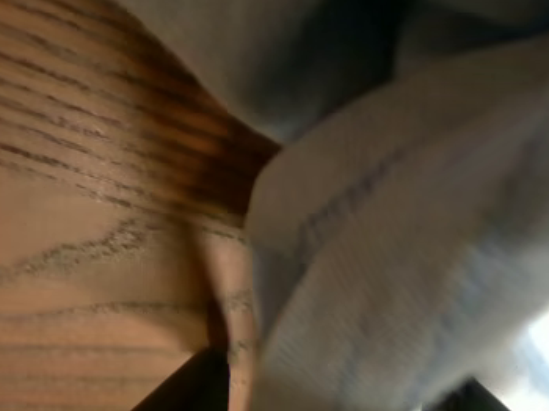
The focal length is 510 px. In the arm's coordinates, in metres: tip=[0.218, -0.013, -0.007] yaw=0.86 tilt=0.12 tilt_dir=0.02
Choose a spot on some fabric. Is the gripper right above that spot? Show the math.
Fabric: at (490, 61)
Where the gripper would land: (322, 358)
Gap right in the image: about 0.020 m
Gap up in the image: about 0.061 m
Image right, in the arm's axes = (cos(yaw), sin(yaw)) = (cos(0.86), sin(0.86)) = (0.652, 0.758)
Image up, in the arm's axes = (-sin(yaw), cos(yaw)) = (-0.758, 0.652)
Move = gap right * image right + gap up * image up = 0.020 * (0.652, 0.758) + 0.061 * (-0.758, 0.652) = (-0.033, 0.055) m
Target = tip + move = (0.218, -0.013) + (-0.033, 0.055) = (0.185, 0.042) m
Length of the move = sqrt((-0.033)^2 + 0.055^2) = 0.064 m
Lined up (within 0.02 m)? 0.064 >= 0.02, so no
